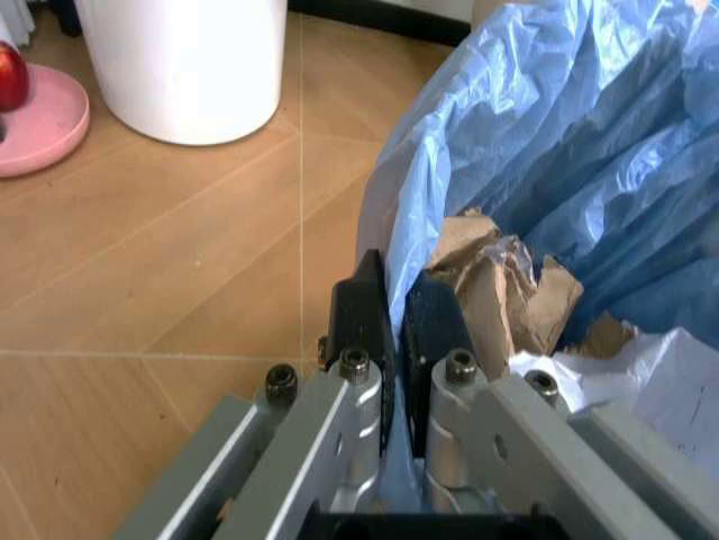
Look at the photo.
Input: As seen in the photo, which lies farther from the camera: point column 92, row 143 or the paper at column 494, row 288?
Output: point column 92, row 143
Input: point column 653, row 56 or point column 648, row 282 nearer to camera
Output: point column 653, row 56
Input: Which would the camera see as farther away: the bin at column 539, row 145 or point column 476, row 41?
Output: bin at column 539, row 145
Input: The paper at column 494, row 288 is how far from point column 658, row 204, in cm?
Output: 8.8
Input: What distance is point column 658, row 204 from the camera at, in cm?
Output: 17.2
